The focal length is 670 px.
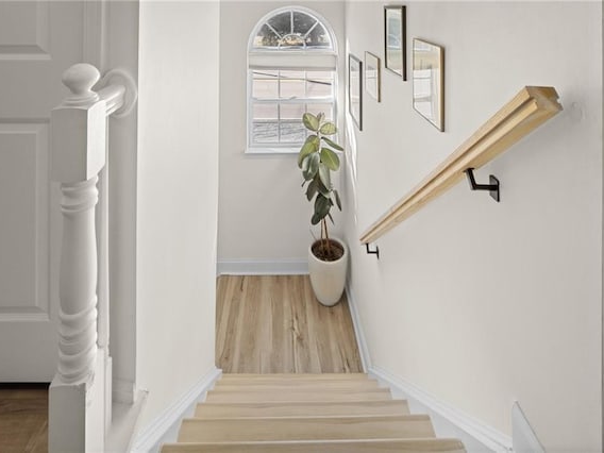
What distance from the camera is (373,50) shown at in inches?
157

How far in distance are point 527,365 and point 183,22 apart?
1775 mm

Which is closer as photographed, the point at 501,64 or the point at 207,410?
the point at 501,64

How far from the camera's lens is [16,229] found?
2115 mm

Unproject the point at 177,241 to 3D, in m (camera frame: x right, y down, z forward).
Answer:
(-0.48, 0.06, 2.56)

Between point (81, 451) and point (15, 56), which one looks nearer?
point (81, 451)

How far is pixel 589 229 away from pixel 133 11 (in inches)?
54.8

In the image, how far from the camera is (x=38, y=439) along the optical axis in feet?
6.30

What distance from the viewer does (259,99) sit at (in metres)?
6.29

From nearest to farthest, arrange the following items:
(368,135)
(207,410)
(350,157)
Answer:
1. (207,410)
2. (368,135)
3. (350,157)

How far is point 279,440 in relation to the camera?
213cm

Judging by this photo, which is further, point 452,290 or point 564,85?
point 452,290

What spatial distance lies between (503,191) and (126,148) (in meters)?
1.08

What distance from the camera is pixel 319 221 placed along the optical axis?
5.76m

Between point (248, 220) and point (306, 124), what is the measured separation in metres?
1.15

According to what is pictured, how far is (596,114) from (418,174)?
146 cm

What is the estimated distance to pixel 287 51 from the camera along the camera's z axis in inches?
244

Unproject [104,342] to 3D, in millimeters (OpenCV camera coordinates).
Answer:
(-545, 322, 1840)

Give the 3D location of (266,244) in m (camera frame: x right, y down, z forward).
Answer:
(-0.34, 0.17, 6.39)

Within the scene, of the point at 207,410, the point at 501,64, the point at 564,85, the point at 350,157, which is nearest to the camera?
the point at 564,85

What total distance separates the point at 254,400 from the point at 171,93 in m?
1.38

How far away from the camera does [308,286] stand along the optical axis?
6045 mm

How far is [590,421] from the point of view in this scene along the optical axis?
4.24 feet
